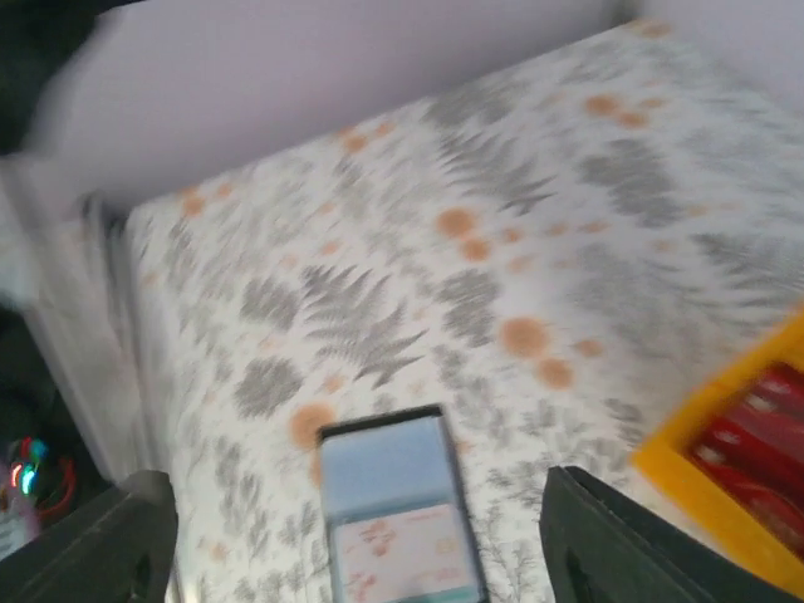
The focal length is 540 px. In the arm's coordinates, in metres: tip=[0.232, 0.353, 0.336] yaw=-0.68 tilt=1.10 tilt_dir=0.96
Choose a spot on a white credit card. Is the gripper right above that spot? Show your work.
White credit card: at (403, 553)
Spot straight below the gripper: below the picture
Gap right in the picture ≈ -0.019 m
Gap up in the picture ≈ 0.060 m
Picture right, in the arm's axes = (cos(yaw), sin(yaw)) = (cos(-0.68), sin(-0.68)) = (0.778, -0.629)
Picture up, in the arm's axes = (-sin(yaw), cos(yaw)) = (0.629, 0.778)
Move = gap right × picture right + gap up × picture up = -0.019 × (0.778, -0.629) + 0.060 × (0.629, 0.778) = (0.023, 0.059) m
New position = tip + move = (0.232, 0.353) + (0.023, 0.059) = (0.255, 0.412) m
Distance to move = √(0.023² + 0.059²) = 0.063 m
Lined up (within 0.02 m)? 0.063 ≥ 0.02, so no
